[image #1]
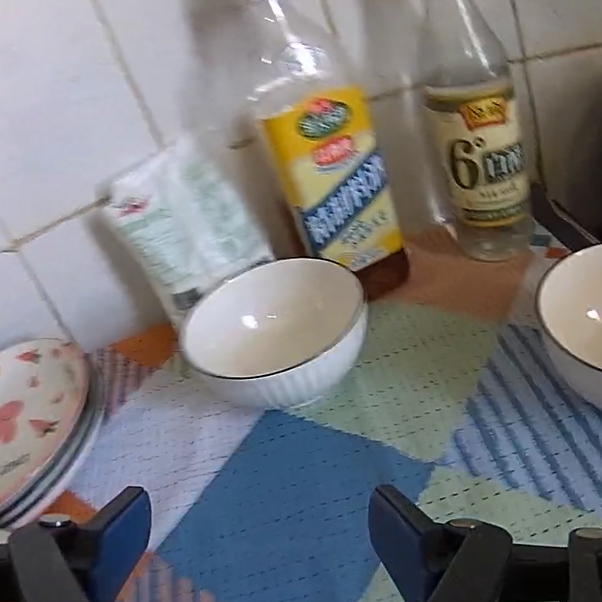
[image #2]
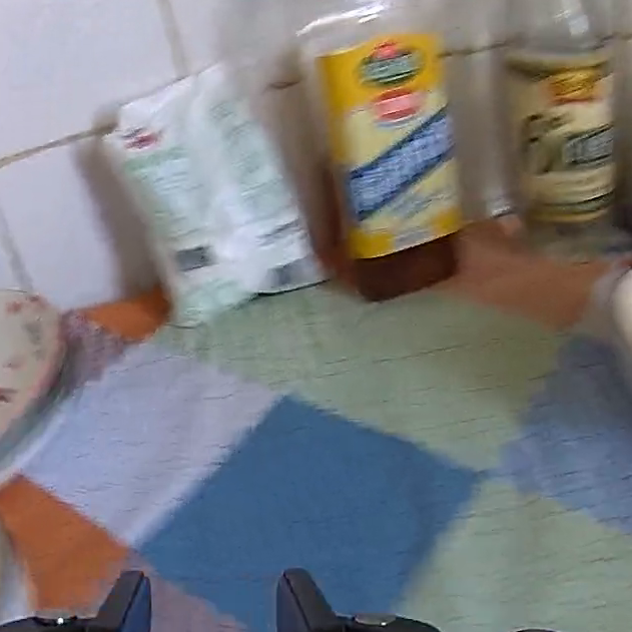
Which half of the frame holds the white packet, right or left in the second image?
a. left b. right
a
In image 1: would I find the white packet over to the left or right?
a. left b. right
a
